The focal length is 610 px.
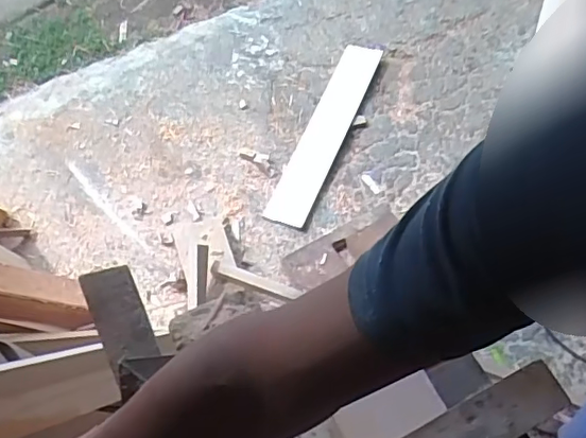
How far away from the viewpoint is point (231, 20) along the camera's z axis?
1879 mm

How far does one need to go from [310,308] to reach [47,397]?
2.202ft

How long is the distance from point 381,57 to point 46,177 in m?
0.999

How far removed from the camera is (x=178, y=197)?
158.6 cm

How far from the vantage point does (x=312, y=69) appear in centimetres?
179.2

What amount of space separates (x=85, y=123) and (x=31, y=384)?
99.9cm

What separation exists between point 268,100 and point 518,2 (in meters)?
0.853

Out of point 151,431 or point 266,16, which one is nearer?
point 151,431

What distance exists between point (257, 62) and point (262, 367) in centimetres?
156.1

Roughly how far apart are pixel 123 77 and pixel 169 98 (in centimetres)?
15.8

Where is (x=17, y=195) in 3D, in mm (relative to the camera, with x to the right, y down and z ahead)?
(-721, -61, 1610)

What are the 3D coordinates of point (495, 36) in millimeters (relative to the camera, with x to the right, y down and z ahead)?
(608, -549, 1842)

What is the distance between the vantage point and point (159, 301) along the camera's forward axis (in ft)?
4.705

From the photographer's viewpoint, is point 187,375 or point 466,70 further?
point 466,70

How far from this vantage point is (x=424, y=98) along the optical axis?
1.750 m

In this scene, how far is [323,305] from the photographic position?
339 millimetres

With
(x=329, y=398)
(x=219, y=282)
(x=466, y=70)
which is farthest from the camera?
(x=466, y=70)

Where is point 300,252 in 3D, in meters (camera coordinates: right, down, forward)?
(0.019, 0.082, 1.483)

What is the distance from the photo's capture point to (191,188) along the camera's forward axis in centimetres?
159.7

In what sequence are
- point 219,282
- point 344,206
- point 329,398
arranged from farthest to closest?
1. point 344,206
2. point 219,282
3. point 329,398

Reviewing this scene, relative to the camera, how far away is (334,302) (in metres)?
0.333

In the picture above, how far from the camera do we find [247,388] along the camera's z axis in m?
0.346

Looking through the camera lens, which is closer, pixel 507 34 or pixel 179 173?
pixel 179 173
